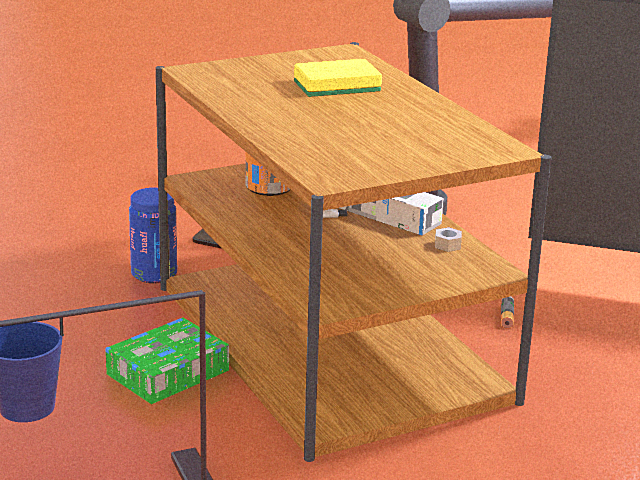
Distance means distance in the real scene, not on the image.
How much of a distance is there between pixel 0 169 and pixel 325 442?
1.008m

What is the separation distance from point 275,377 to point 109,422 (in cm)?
21.7

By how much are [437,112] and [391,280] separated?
22.8cm

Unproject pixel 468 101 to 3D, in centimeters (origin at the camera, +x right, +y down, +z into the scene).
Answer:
(29.9, -27.9, 273.7)

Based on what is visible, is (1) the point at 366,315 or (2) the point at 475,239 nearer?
(1) the point at 366,315

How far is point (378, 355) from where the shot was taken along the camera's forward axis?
177.4cm

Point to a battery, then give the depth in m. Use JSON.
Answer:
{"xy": [507, 312], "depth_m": 1.890}

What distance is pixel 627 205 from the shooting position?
75.47 inches

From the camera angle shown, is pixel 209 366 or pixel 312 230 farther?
pixel 209 366

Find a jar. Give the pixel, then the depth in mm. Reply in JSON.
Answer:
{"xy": [149, 235], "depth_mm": 1938}

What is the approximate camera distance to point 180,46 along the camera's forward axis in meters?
3.011

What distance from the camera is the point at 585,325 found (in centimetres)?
190.1

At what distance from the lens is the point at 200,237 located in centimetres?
210.4

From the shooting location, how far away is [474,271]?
1.649 meters

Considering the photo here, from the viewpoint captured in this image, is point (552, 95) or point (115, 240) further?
point (115, 240)

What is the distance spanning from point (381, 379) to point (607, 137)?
0.481m

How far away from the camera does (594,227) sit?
1.943 meters

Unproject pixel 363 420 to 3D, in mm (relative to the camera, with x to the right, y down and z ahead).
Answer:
(52, 217, 1633)

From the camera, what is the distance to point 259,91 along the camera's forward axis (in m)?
1.744
